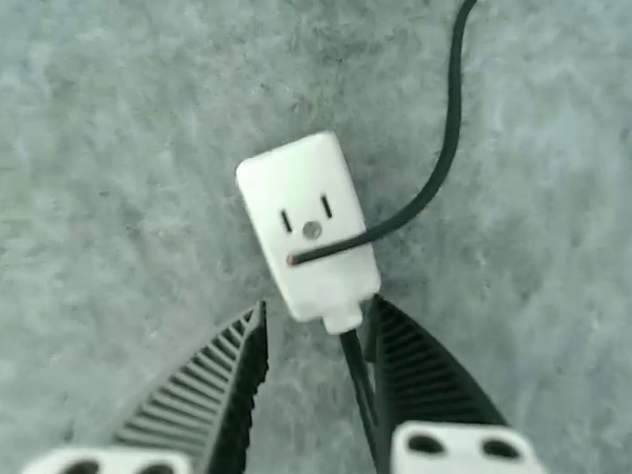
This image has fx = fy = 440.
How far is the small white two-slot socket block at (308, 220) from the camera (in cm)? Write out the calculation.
True size ≈ 5.8 cm
Edges: (281, 146), (348, 329)
Apparent size = √((348 - 281)² + (329 - 146)²) = 195 px
Depth = focal length · true size / apparent size = 440 · 5.8 / 195 = 13.1 cm
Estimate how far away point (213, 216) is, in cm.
14.8
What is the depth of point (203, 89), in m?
0.15
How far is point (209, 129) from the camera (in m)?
0.15
